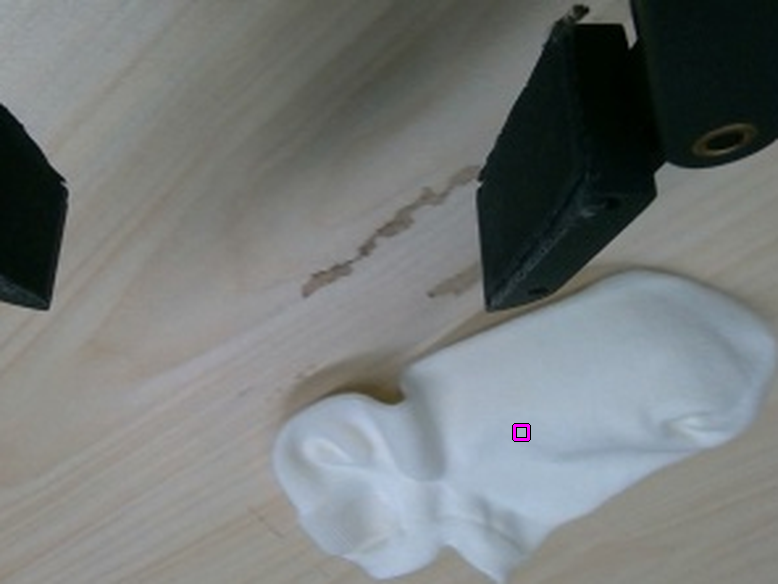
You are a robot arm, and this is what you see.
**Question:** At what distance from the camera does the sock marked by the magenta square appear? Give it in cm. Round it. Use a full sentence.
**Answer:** Judging by eye, the sock marked by the magenta square is 17 centimeters from the camera.

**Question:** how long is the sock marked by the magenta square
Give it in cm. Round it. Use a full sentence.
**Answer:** Judging from the image, the sock marked by the magenta square is about 14 centimeters long.

